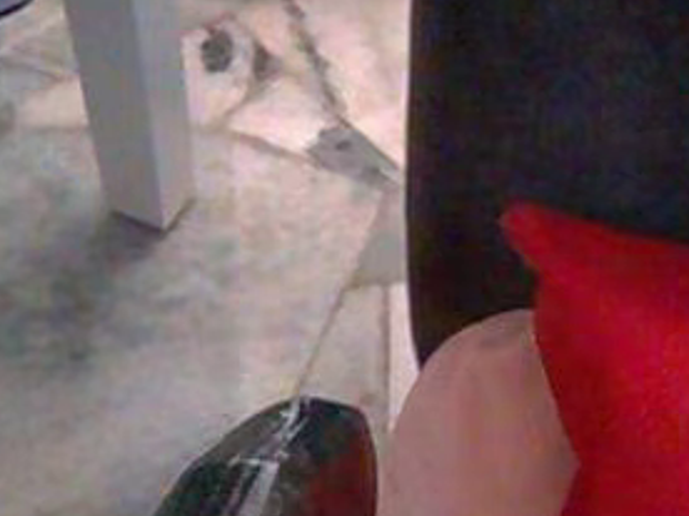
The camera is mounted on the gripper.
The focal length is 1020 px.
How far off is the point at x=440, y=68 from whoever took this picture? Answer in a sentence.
It's about 34.4 cm away.
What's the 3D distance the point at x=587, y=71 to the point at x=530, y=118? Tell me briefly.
About 3.0 cm apart.
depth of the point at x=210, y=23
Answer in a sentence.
The camera is 94.6 cm from the point at x=210, y=23.
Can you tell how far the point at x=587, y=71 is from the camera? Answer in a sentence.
That's 30.3 cm.
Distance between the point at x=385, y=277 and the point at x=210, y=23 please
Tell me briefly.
Approximately 30.9 cm.
